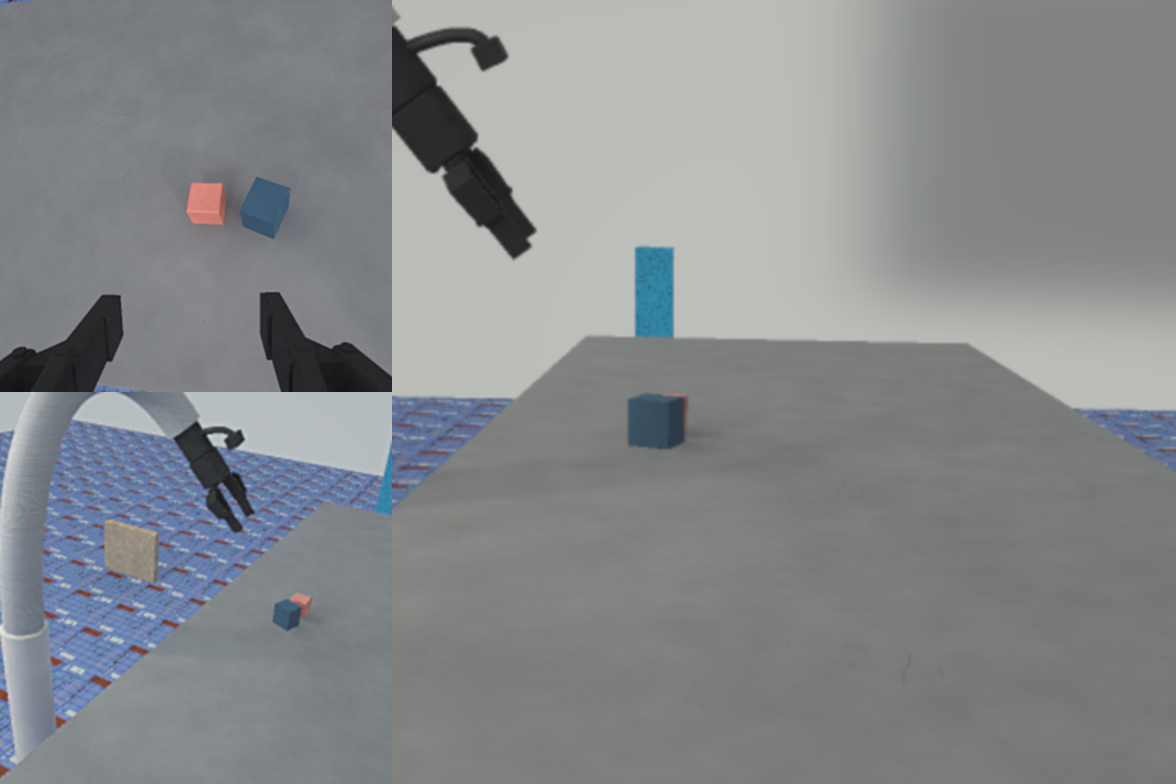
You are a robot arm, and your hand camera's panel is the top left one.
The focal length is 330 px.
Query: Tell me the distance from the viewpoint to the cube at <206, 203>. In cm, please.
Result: Looks like 35.8 centimetres.
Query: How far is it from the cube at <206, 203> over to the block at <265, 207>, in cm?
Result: It comes to 6.4 centimetres.
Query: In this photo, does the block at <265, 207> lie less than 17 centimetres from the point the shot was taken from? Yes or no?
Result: no
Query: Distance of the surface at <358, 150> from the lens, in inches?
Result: About 15.3 inches from the camera.
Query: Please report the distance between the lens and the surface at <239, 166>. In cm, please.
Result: The depth is 41.3 centimetres.
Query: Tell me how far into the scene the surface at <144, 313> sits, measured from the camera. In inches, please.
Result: The surface at <144, 313> sits about 14.0 inches away.
